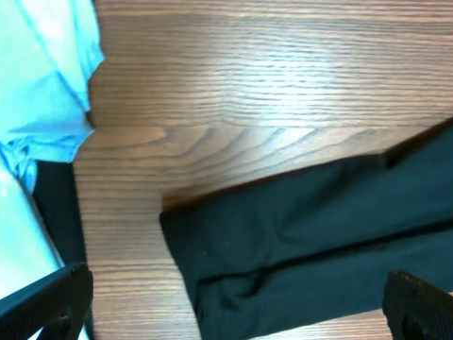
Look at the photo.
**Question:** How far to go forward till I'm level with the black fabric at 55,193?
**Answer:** 0.151 m.

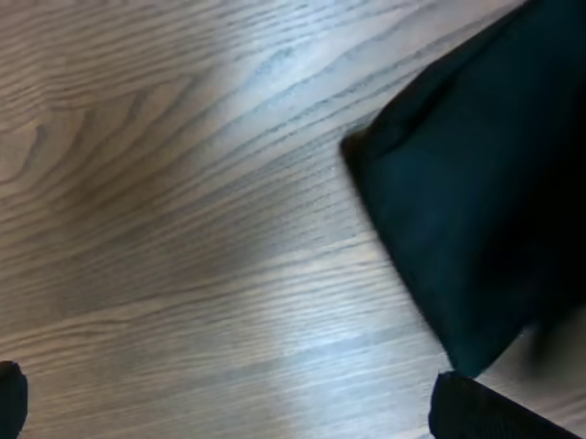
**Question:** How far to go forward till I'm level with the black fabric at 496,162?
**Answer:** 0.176 m.

